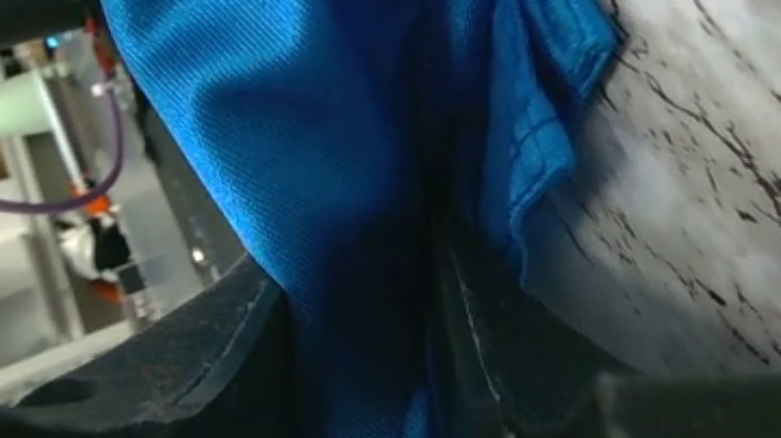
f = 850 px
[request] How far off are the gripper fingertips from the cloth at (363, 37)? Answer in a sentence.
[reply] I estimate 4.9 cm.
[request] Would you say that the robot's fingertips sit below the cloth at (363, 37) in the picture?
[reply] Yes.
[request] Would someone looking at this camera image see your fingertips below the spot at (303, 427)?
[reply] No.
